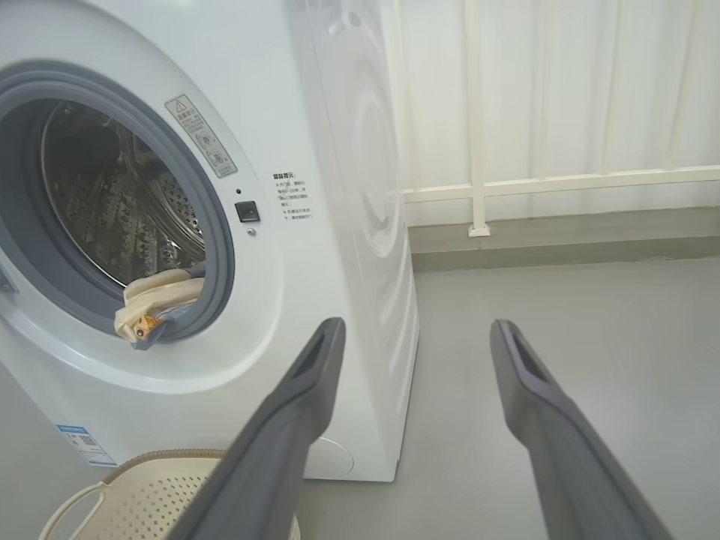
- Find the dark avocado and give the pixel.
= No dark avocado in view
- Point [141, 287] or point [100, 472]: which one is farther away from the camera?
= point [100, 472]
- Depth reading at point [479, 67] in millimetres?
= 1088
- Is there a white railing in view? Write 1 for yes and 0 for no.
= 1
